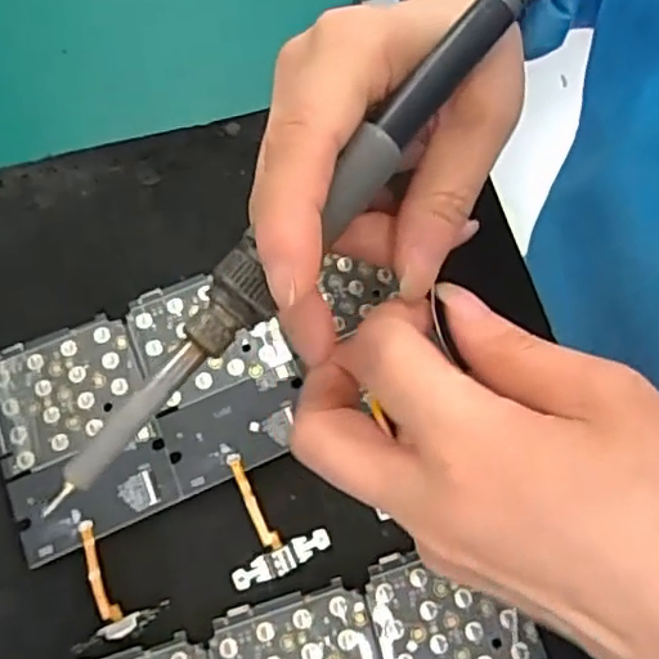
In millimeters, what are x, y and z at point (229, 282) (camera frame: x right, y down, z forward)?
(-25, -12, 187)

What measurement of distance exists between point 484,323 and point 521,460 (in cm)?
5.2

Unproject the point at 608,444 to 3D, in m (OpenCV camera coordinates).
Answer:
(0.068, 0.028, 0.176)

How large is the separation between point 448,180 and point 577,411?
7.4cm

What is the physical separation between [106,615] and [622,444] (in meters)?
0.184

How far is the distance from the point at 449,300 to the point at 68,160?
0.194 metres

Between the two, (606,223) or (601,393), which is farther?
(606,223)

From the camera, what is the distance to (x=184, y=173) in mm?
321

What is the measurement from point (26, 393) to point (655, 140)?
26.8 cm

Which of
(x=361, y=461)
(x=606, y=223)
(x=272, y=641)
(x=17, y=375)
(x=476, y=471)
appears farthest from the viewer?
(x=606, y=223)

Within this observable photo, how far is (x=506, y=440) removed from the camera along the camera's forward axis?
17.5 centimetres

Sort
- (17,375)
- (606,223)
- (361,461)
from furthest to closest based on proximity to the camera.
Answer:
(606,223) > (17,375) > (361,461)

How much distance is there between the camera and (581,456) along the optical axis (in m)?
0.174

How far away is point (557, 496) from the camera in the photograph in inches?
6.77

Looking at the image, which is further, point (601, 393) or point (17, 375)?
point (17, 375)

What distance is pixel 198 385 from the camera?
0.950ft

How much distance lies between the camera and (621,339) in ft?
1.063

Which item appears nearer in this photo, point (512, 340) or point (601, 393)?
point (601, 393)

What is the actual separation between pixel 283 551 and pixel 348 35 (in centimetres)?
18.1

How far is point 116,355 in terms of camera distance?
0.963 ft

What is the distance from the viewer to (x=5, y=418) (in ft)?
0.947

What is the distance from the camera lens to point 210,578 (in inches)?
10.75

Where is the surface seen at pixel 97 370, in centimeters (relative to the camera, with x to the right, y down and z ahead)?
(-8.8, 1.5, 29.2)
